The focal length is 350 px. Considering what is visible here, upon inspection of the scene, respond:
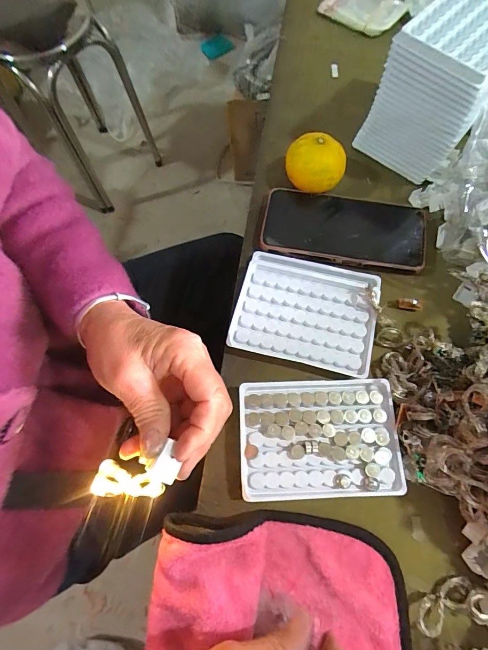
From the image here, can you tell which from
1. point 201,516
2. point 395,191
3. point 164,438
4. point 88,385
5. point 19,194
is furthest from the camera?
point 395,191

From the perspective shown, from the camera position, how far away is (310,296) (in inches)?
13.50

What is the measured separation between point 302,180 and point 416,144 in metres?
0.12

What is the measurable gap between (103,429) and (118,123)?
1.52m

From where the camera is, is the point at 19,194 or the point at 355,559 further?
the point at 19,194

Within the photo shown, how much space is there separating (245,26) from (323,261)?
1694mm

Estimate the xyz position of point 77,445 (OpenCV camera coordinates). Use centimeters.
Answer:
(-15.3, 11.1, 32.2)

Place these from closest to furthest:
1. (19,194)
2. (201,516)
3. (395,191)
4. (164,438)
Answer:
(164,438) → (201,516) → (19,194) → (395,191)

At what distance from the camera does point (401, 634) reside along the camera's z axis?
0.24m

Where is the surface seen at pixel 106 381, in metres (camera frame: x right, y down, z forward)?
(-0.093, 0.040, 0.241)

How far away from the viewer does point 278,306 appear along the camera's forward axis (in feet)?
1.11

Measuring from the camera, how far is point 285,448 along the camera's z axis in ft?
0.94

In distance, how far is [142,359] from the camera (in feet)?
0.81

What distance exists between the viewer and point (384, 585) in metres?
0.25

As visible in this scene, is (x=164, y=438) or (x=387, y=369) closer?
(x=164, y=438)

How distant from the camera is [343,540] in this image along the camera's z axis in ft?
0.88

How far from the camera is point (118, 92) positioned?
140.4 cm

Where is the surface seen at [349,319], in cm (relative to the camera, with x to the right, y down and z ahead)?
(10.2, -0.5, 33.3)

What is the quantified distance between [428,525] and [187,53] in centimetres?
172.7

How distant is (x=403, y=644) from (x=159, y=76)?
1706mm

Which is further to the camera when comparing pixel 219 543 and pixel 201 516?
pixel 201 516

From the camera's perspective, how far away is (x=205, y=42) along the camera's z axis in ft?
4.80

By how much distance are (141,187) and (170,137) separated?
224 millimetres
